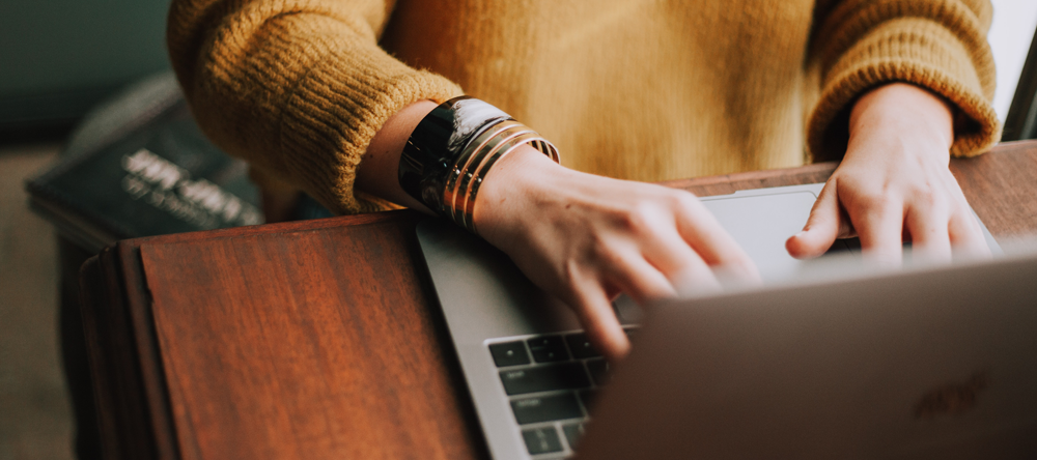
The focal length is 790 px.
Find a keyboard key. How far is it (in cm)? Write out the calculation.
Location: (544, 378)
Edges: (501, 381), (586, 375)
Size in the image = sqrt((586 - 501)^2 + (381 - 375)^2) = 85 px
Physical size: about 3.7 cm
Depth = focal length * physical size / size in the image = 790 * 3.7 / 85 = 34.4 cm
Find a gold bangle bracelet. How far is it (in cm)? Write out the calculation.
Location: (481, 166)
Edges: (440, 212), (525, 125)
Size in the image = sqrt((525 - 440)^2 + (212 - 125)^2) = 122 px
Physical size: about 6.3 cm
Depth = focal length * physical size / size in the image = 790 * 6.3 / 122 = 40.8 cm
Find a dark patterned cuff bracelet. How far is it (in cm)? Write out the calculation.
Location: (460, 154)
Edges: (409, 194), (510, 117)
Size in the image = sqrt((510 - 409)^2 + (194 - 117)^2) = 127 px
Physical size: about 6.7 cm
Depth = focal length * physical size / size in the image = 790 * 6.7 / 127 = 41.7 cm
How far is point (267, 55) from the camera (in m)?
0.468
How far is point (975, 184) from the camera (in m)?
0.478
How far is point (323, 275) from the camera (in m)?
0.379
